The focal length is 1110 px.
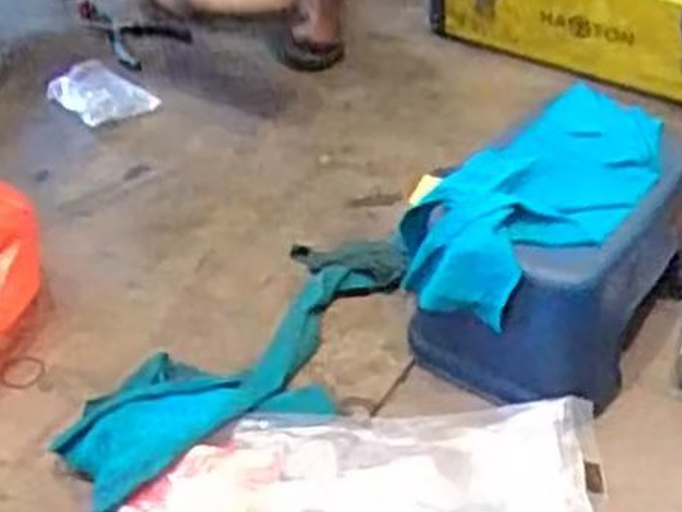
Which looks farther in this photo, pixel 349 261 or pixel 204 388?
pixel 349 261

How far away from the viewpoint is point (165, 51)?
1.68 m

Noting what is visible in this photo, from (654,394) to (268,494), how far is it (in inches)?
15.25

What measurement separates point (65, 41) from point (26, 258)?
0.77 metres

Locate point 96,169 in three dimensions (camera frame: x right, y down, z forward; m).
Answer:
(-0.327, -0.115, 1.486)

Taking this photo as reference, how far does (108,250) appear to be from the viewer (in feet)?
4.22

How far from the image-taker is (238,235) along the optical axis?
1.28 meters

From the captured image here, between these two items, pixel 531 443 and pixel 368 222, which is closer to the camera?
pixel 531 443

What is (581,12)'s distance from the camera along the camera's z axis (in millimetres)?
1337

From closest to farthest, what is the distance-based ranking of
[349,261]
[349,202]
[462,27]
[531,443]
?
1. [531,443]
2. [349,261]
3. [349,202]
4. [462,27]

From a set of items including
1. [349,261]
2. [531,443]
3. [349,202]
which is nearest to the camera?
[531,443]

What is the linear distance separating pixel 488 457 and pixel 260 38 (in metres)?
0.74

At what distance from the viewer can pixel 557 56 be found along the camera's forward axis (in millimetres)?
1469

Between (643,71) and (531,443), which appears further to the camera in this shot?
(643,71)

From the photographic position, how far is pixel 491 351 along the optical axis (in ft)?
3.27

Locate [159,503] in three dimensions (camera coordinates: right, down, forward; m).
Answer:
(-0.157, 0.214, 0.953)

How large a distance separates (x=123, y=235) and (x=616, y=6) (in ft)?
2.10

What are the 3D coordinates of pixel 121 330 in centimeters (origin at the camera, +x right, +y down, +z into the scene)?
(-23.0, 7.8, 116.1)

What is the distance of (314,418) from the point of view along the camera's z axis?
1.04 metres

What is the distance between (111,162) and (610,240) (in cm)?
75.4

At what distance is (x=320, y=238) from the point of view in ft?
4.27

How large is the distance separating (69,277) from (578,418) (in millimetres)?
597

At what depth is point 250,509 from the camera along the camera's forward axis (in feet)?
3.10
